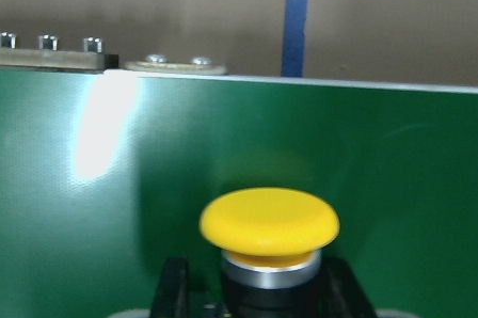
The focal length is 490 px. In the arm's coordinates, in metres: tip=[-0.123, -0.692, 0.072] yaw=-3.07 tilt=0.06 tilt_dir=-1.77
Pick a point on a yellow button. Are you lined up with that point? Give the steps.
Yellow button: pixel (259, 222)
Where the gripper would land: (262, 285)
Offset right in the image ≈ -0.001 m
Offset up in the image ≈ 0.025 m
Image right, in the arm's axes = (cos(yaw), sin(yaw)) = (cos(-3.07), sin(-3.07)) = (-0.997, -0.072)
Image up, in the arm's axes = (-sin(yaw), cos(yaw)) = (0.072, -0.997)
Move = offset right × image right + offset up × image up = -0.001 × (-0.997, -0.072) + 0.025 × (0.072, -0.997) = (0.003, -0.025) m
Goal = tip + move = (-0.123, -0.692) + (0.003, -0.025) = (-0.120, -0.717) m
Distance to move = √(0.003² + (-0.025)²) = 0.025 m
Lined up (within 0.02 m)? 0.025 ≥ 0.02, so no
